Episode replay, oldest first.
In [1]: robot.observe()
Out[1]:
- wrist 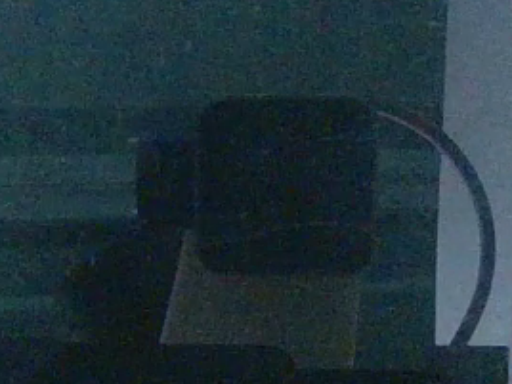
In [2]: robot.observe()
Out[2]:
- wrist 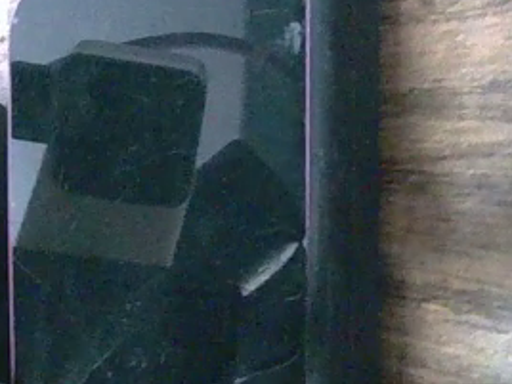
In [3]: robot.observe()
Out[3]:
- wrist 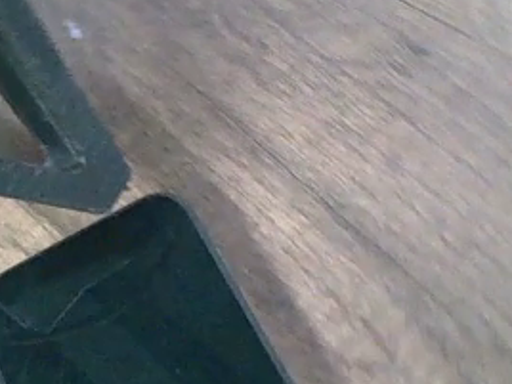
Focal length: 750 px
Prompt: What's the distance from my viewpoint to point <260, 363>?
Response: Depth: 20.3 cm.

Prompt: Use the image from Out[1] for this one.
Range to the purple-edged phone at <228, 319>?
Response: About 8.7 cm from the camera.

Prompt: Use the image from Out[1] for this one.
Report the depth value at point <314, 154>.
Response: Somewhere near 8.7 cm.

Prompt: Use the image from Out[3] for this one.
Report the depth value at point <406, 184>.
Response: Depth: 23.4 cm.

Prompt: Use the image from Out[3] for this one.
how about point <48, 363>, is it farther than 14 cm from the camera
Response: yes

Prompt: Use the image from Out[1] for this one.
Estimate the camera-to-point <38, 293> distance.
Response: About 8.7 cm.

